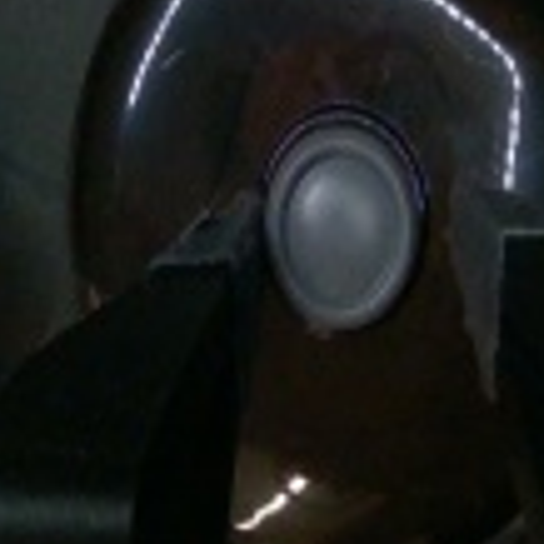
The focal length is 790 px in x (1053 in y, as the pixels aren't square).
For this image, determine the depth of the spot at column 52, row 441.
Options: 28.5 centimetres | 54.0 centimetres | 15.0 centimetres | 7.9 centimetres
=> 7.9 centimetres
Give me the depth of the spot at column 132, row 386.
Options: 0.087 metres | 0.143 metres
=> 0.087 metres
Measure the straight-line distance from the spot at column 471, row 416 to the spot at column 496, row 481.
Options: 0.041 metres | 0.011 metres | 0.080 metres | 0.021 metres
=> 0.011 metres
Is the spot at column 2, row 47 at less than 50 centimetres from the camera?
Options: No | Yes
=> Yes
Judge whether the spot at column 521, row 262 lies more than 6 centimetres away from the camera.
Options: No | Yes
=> Yes
